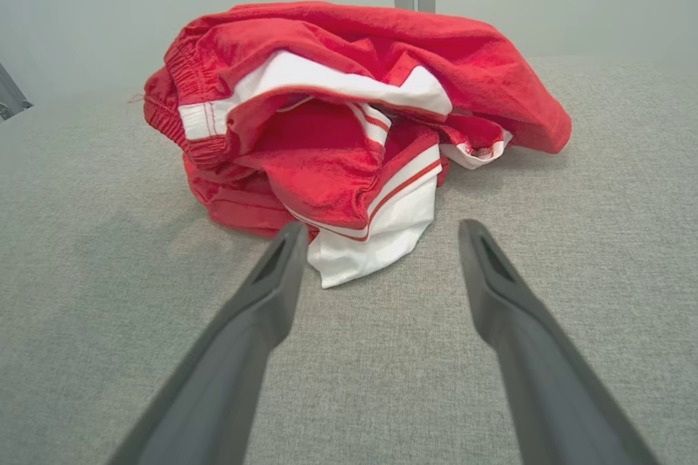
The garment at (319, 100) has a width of 8.9 inches.
